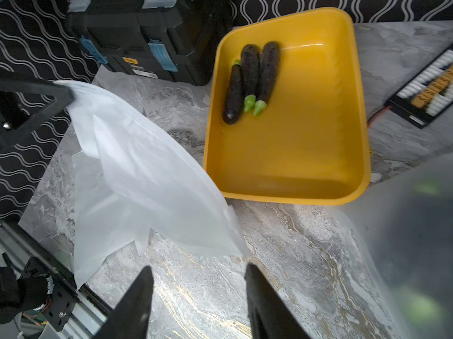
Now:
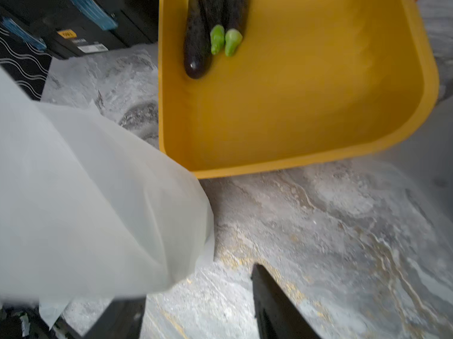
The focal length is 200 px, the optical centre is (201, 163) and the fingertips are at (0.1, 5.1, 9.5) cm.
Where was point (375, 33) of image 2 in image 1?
[347, 134]
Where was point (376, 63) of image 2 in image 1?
[345, 151]
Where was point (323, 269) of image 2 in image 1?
[296, 270]
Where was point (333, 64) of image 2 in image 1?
[321, 143]
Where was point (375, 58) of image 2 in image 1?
[345, 148]
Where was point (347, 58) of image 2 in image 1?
[330, 142]
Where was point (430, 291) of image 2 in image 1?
[354, 291]
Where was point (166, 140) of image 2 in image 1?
[208, 163]
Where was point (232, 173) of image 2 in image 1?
[246, 198]
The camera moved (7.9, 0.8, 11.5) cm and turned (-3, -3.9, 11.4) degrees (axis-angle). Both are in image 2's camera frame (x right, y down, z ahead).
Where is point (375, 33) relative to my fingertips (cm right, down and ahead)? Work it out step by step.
Match in image 1: (347, 134)
Lens distortion: small, but non-square pixels can throw off triangulation
Depth by eye ≈ 20.0 cm
Right of the camera ≈ 17.5 cm
Down from the camera ≈ -12.2 cm
Offset = (right, down, depth) − fingertips = (17.5, -12.2, 20.0) − (0.1, 5.1, 9.5) = (17.4, -17.3, 10.5) cm
Between the fingers? no
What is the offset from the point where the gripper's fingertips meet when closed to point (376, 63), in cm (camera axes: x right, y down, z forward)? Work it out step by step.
Match in image 1: (345, 151)
Lens distortion: small, but non-square pixels can throw off triangulation
Depth by eye ≈ 20.3 cm
Right of the camera ≈ 17.8 cm
Down from the camera ≈ -9.5 cm
Offset = (right, down, depth) − fingertips = (17.8, -9.5, 20.3) − (0.1, 5.1, 9.5) = (17.7, -14.6, 10.8) cm
Between the fingers? no
